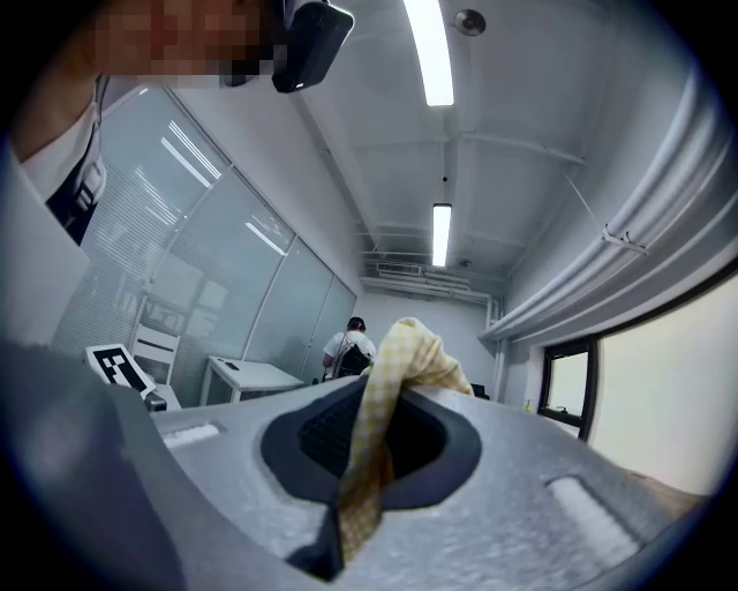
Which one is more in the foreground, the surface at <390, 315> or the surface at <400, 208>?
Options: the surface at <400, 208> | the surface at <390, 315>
the surface at <400, 208>
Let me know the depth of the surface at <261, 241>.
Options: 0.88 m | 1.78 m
1.78 m
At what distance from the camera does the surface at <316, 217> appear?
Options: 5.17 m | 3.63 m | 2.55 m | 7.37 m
2.55 m
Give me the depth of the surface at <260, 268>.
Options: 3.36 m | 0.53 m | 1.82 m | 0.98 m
1.82 m
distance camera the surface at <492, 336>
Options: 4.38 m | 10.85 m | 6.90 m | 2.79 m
2.79 m
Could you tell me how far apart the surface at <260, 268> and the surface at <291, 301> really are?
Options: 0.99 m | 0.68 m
0.68 m
